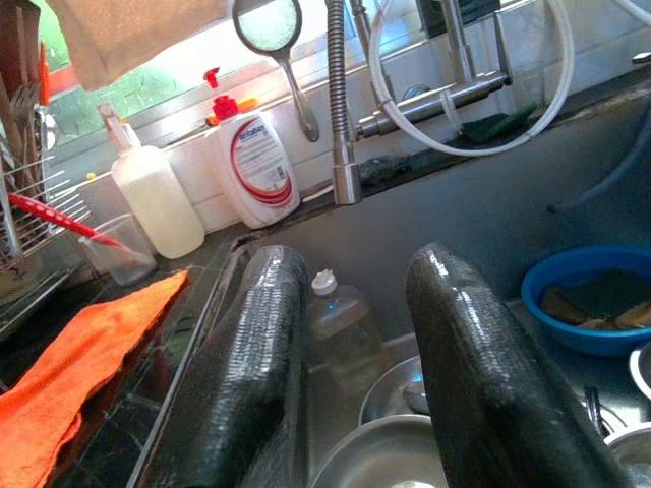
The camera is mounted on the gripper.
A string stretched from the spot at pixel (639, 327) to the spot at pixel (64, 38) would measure 70 centimetres.
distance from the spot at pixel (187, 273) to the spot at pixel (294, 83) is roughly 26 centimetres
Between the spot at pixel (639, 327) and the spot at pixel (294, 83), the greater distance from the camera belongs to the spot at pixel (294, 83).
